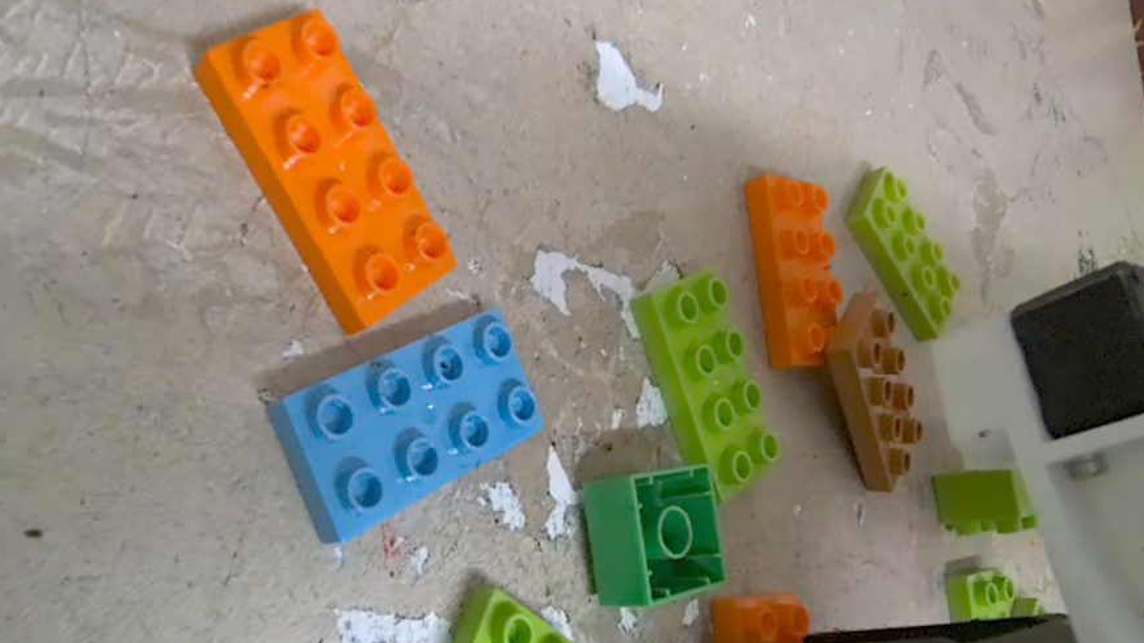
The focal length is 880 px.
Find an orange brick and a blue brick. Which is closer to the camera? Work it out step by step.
Orange brick: pixel (790, 204), depth ≈ 30.4 cm
Blue brick: pixel (414, 418), depth ≈ 20.1 cm
Compare the depths: 20.1 < 30.4
Answer: blue brick
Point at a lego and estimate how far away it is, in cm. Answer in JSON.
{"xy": [283, 91], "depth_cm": 19.3}
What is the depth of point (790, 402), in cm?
31.1
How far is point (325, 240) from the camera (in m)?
0.19
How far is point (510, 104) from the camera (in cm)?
24.8
